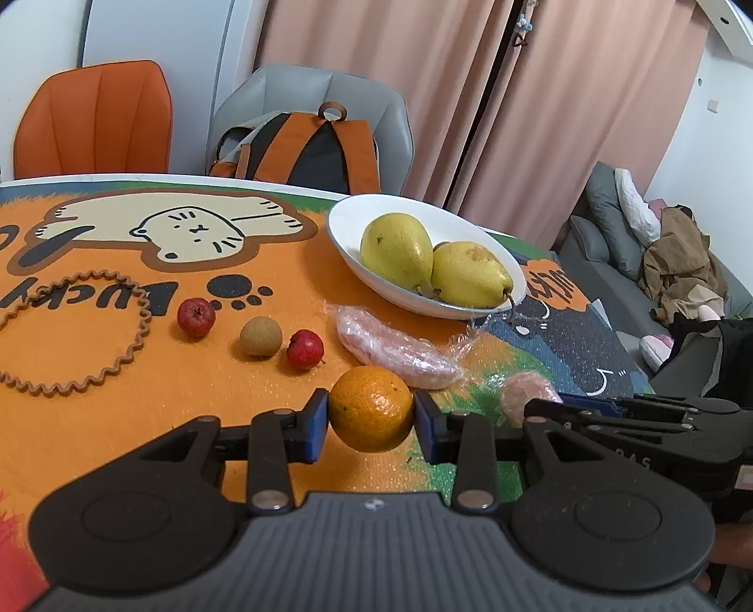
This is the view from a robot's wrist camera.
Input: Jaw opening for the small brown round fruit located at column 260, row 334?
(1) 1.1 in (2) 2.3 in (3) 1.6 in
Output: (1)
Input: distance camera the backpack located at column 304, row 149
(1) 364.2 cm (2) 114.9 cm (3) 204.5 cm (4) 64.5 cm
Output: (4)
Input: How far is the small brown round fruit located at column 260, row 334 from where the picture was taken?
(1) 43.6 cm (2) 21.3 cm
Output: (2)
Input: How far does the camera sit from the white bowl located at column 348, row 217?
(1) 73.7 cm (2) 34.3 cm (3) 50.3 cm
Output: (2)
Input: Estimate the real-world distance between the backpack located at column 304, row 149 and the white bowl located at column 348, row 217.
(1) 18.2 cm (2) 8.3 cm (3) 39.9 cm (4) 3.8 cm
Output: (3)
